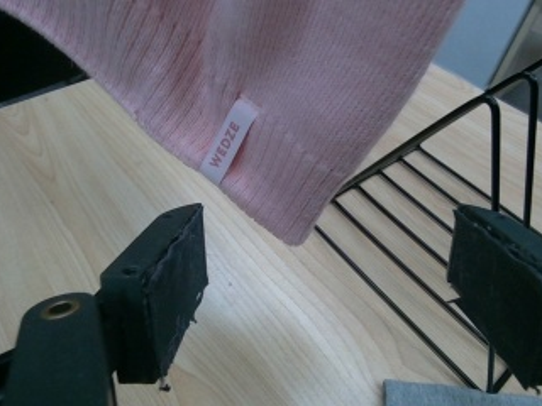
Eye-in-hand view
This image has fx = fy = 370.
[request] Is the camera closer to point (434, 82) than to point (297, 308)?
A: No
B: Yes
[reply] A: No
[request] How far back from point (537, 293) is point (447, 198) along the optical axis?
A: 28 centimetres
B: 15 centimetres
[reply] A: 28 centimetres
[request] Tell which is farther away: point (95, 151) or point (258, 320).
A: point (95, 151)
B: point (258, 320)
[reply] A: point (95, 151)
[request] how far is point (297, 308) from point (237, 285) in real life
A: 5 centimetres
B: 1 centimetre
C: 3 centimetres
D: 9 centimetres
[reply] A: 5 centimetres
